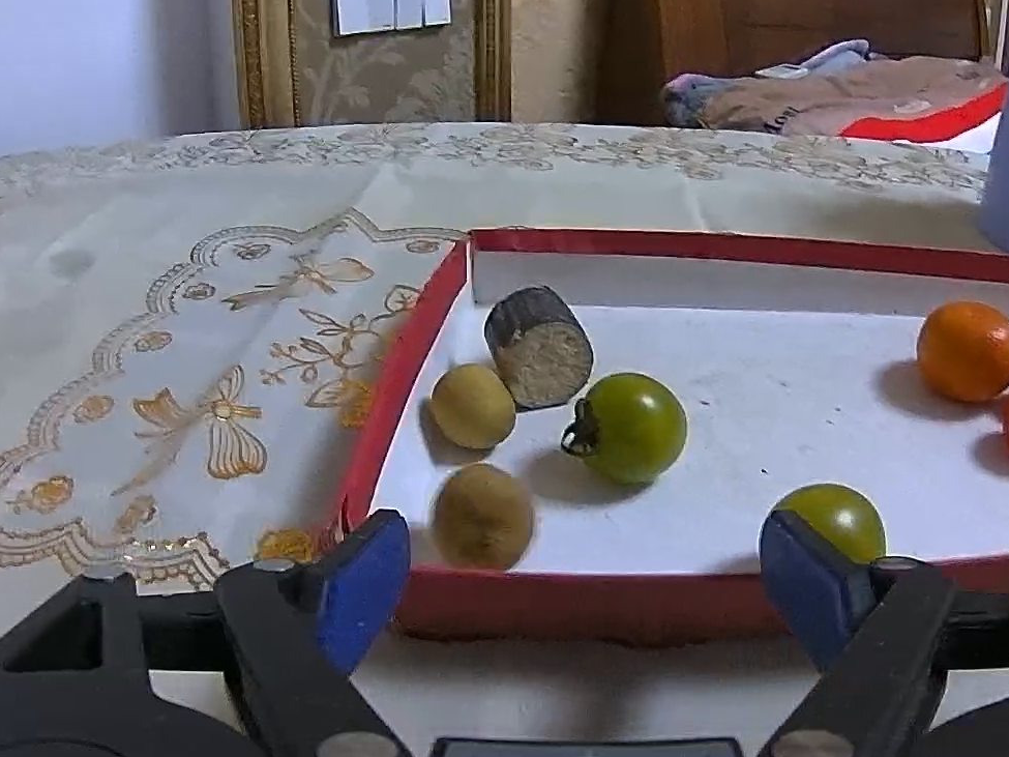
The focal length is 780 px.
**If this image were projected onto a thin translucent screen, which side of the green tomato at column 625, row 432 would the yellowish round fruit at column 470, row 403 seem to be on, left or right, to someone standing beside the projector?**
left

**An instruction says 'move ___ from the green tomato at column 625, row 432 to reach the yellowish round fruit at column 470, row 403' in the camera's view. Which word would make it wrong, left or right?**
right

